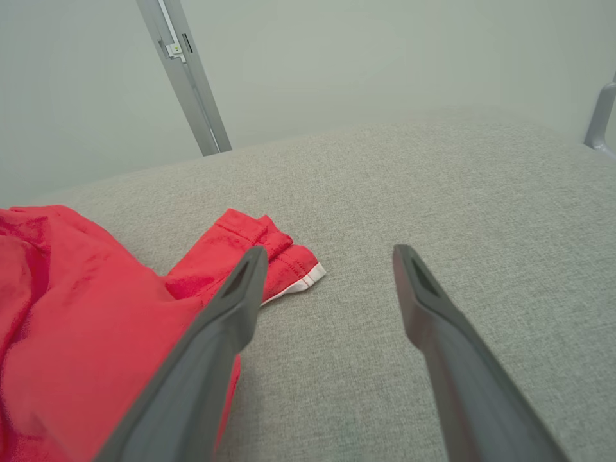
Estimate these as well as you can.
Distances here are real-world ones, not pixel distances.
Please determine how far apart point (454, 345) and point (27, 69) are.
about 886 mm
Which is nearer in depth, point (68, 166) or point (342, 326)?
point (342, 326)
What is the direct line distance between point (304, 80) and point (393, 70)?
about 198 mm
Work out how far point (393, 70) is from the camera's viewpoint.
about 685 mm
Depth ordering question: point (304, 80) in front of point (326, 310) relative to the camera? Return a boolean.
false
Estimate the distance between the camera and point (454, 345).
about 69 mm
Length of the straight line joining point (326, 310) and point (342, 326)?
about 15 mm
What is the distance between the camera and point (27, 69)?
about 620 mm
